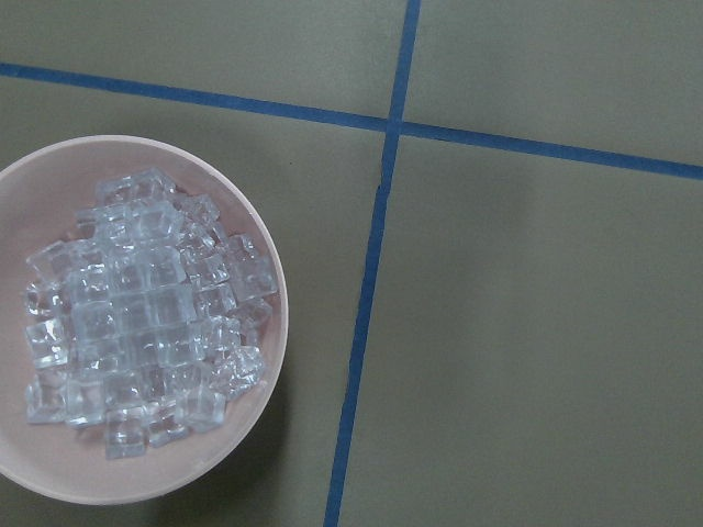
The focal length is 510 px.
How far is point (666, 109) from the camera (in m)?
0.38
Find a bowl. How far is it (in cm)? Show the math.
Pixel: (55, 460)
Edge pixels: (143, 138), (143, 499)
Apparent size = 499 - 138 = 361 px
Real size ≈ 19.6 cm
Distance = focal length · real size / apparent size = 510 · 19.6 / 361 = 27.7 cm
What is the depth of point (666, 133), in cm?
37.5
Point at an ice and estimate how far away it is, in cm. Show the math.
Pixel: (125, 438)
Edge pixels: (123, 408), (126, 457)
Apparent size = √((126 - 123)² + (457 - 408)²) = 49 px
Real size ≈ 2.9 cm
Distance = focal length · real size / apparent size = 510 · 2.9 / 49 = 30.2 cm
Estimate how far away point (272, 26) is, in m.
0.38
